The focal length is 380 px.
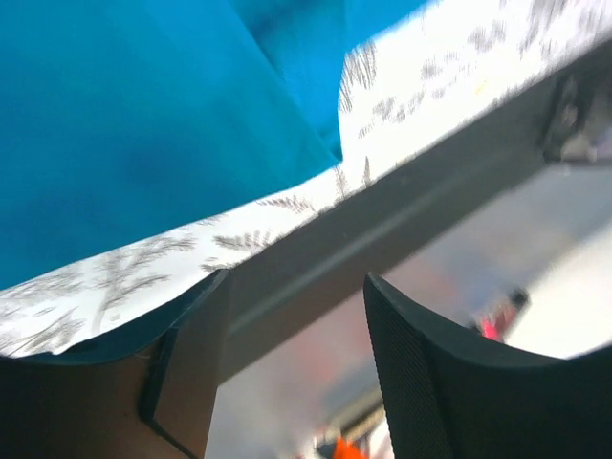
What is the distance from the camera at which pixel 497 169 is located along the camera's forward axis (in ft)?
1.019

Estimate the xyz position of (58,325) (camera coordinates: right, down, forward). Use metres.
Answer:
(-0.117, 0.045, 0.181)

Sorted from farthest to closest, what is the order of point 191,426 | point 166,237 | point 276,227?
1. point 276,227
2. point 166,237
3. point 191,426

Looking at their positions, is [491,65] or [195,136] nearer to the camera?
[195,136]

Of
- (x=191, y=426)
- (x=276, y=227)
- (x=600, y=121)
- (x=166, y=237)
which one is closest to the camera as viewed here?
(x=191, y=426)

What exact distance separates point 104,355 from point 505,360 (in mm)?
70

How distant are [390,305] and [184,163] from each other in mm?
83

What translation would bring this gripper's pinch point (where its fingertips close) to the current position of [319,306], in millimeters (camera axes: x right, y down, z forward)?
(19, 42, 158)

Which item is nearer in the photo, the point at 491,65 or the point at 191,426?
the point at 191,426

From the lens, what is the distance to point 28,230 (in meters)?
0.125

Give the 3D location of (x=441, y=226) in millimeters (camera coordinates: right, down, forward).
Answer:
(124, -6, 326)

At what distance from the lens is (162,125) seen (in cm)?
12.1

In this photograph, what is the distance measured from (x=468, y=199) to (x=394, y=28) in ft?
0.646

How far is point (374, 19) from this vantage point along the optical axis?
0.506 feet

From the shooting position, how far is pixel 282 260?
240 millimetres

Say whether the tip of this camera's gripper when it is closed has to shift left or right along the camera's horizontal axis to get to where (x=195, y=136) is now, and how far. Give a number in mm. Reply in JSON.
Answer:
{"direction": "left", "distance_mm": 33}

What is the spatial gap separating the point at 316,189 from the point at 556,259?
0.614 metres

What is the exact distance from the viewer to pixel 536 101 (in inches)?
10.71

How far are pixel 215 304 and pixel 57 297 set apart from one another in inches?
3.76

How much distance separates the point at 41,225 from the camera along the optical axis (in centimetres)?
12.6

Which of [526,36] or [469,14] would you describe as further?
[526,36]

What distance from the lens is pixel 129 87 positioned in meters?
0.112

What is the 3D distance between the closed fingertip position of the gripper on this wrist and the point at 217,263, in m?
0.075

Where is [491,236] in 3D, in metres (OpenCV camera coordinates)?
(0.212, 0.004, 0.410)

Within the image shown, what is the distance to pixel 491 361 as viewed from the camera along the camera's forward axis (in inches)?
2.47

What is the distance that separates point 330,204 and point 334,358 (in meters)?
0.233

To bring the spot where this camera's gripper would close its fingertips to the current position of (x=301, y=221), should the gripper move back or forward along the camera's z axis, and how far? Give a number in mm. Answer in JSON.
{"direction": "forward", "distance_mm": 74}
